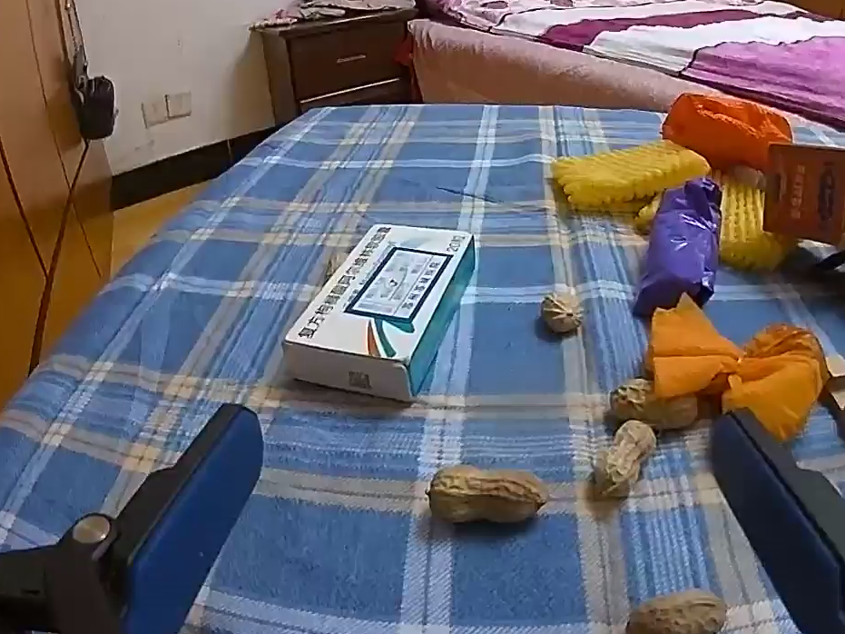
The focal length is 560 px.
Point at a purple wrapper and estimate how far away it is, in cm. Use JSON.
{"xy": [680, 263], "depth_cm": 21.9}
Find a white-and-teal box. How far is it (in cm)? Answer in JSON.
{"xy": [372, 330], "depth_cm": 19.2}
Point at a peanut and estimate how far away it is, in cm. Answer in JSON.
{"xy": [463, 493], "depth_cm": 14.0}
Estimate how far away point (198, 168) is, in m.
1.788
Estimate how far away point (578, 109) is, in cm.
47.5
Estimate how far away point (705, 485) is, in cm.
15.2
